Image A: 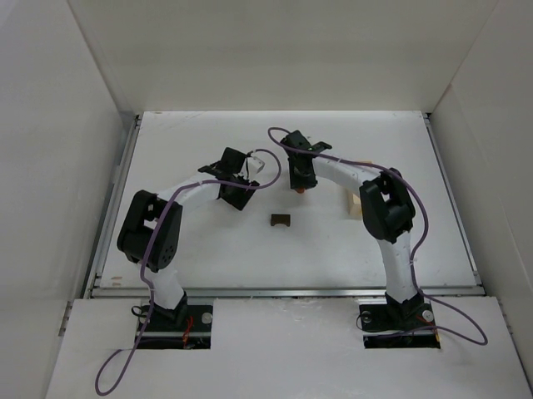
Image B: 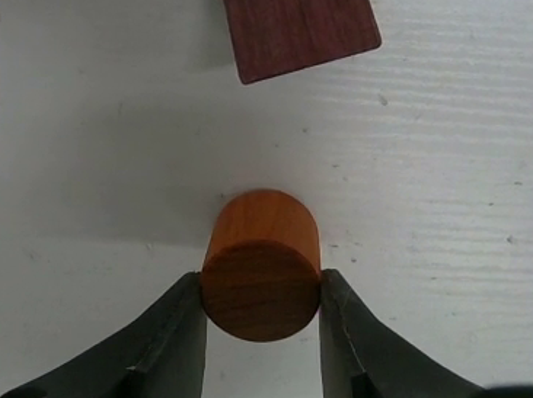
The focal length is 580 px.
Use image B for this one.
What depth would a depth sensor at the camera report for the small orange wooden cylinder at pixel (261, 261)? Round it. approx. 13 cm
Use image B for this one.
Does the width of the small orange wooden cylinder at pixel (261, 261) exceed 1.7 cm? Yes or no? yes
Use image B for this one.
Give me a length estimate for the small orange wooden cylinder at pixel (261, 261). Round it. approx. 4 cm
